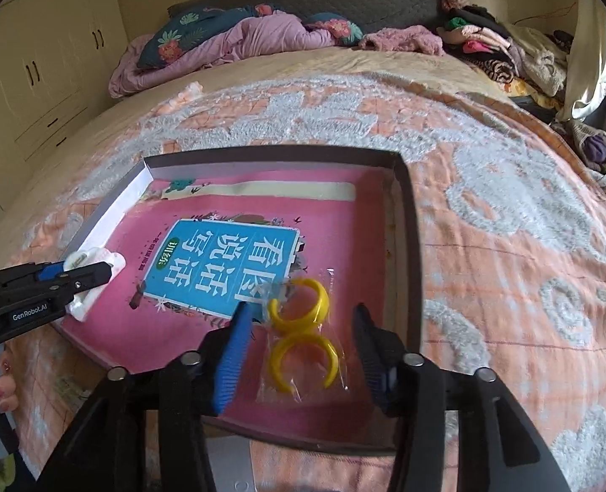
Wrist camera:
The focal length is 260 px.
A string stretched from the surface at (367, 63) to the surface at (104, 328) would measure 93.4 cm.
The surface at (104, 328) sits 16.2 cm from the camera.
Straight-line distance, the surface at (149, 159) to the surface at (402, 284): 31.3 cm.
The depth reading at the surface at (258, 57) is 101.4 cm.
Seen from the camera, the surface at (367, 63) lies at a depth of 68.4 cm.
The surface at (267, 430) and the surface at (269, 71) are 90.2 cm apart.
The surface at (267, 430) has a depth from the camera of 11.5 cm.
